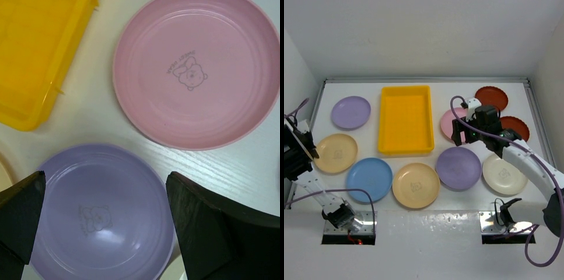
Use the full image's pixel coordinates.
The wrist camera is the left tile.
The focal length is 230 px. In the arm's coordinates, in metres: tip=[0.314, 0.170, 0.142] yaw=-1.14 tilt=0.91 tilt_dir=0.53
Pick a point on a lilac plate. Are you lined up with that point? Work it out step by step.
Lilac plate: at (106, 216)
Going straight down, the gripper lands at: (122, 164)
Gap right in the image ≈ -0.022 m
Gap up in the image ≈ -0.068 m
Image right, in the arm's axes = (cos(yaw), sin(yaw)) = (cos(-1.14), sin(-1.14)) = (0.418, -0.909)
Image up, in the arm's axes = (-sin(yaw), cos(yaw)) = (0.909, 0.418)
Move = gap right * image right + gap up * image up = -0.022 * (0.418, -0.909) + (-0.068) * (0.909, 0.418) = (-0.071, -0.008) m
Target = tip + move = (0.314, 0.170) + (-0.071, -0.008) = (0.243, 0.162) m
Length of the move = sqrt((-0.071)^2 + (-0.008)^2) = 0.071 m
Lined up (within 0.02 m)? 0.071 >= 0.02, so no
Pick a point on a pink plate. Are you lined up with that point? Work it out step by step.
Pink plate: at (199, 70)
Going straight down, the gripper lands at: (122, 164)
Gap right in the image ≈ 0.100 m
Gap up in the image ≈ 0.119 m
Image right, in the arm's axes = (cos(yaw), sin(yaw)) = (cos(-1.14), sin(-1.14)) = (0.418, -0.909)
Image up, in the arm's axes = (-sin(yaw), cos(yaw)) = (0.909, 0.418)
Move = gap right * image right + gap up * image up = 0.100 * (0.418, -0.909) + 0.119 * (0.909, 0.418) = (0.150, -0.041) m
Target = tip + move = (0.314, 0.170) + (0.150, -0.041) = (0.464, 0.129) m
Length of the move = sqrt(0.150^2 + (-0.041)^2) = 0.156 m
Lined up (within 0.02 m)? 0.156 >= 0.02, so no
